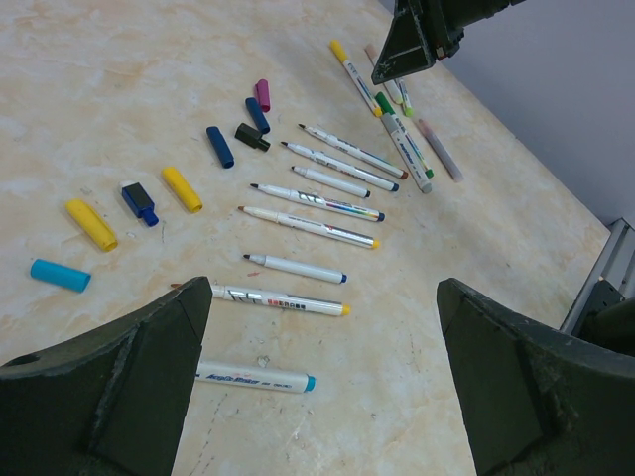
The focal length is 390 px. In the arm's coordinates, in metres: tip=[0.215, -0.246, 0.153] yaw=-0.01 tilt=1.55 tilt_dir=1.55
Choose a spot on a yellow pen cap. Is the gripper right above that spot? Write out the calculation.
Yellow pen cap: at (80, 210)
Spot straight below the gripper: (240, 391)
Gap right in the image ≈ -0.129 m
Gap up in the image ≈ 0.097 m
Image right, in the arm's axes = (cos(yaw), sin(yaw)) = (cos(-0.01), sin(-0.01)) = (1.000, -0.010)
Image up, in the arm's axes = (-sin(yaw), cos(yaw)) = (0.010, 1.000)
Move = gap right × image right + gap up × image up = -0.129 × (1.000, -0.010) + 0.097 × (0.010, 1.000) = (-0.128, 0.098) m
Target = tip + move = (0.215, -0.246) + (-0.128, 0.098) = (0.087, -0.148) m
Distance to move = √((-0.128)² + 0.098²) = 0.161 m
Lined up (within 0.02 m)? 0.161 ≥ 0.02, so no
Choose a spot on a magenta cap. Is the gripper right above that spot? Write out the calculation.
Magenta cap: at (261, 86)
Spot straight below the gripper: (240, 391)
Gap right in the image ≈ -0.029 m, ignoring height (the point only appears right of the landing spot because of the viewpoint)
Gap up in the image ≈ 0.310 m
Image right, in the arm's axes = (cos(yaw), sin(yaw)) = (cos(-0.01), sin(-0.01)) = (1.000, -0.010)
Image up, in the arm's axes = (-sin(yaw), cos(yaw)) = (0.010, 1.000)
Move = gap right × image right + gap up × image up = -0.029 × (1.000, -0.010) + 0.310 × (0.010, 1.000) = (-0.026, 0.310) m
Target = tip + move = (0.215, -0.246) + (-0.026, 0.310) = (0.189, 0.064) m
Distance to move = √((-0.026)² + 0.310²) = 0.311 m
Lined up (within 0.02 m)? 0.311 ≥ 0.02, so no
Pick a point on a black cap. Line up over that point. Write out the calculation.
Black cap: at (245, 134)
Spot straight below the gripper: (240, 391)
Gap right in the image ≈ -0.034 m
Gap up in the image ≈ 0.226 m
Image right, in the arm's axes = (cos(yaw), sin(yaw)) = (cos(-0.01), sin(-0.01)) = (1.000, -0.010)
Image up, in the arm's axes = (-sin(yaw), cos(yaw)) = (0.010, 1.000)
Move = gap right × image right + gap up × image up = -0.034 × (1.000, -0.010) + 0.226 × (0.010, 1.000) = (-0.032, 0.226) m
Target = tip + move = (0.215, -0.246) + (-0.032, 0.226) = (0.183, -0.020) m
Distance to move = √((-0.032)² + 0.226²) = 0.228 m
Lined up before the move (within 0.02 m)? 0.228 ≥ 0.02, so no
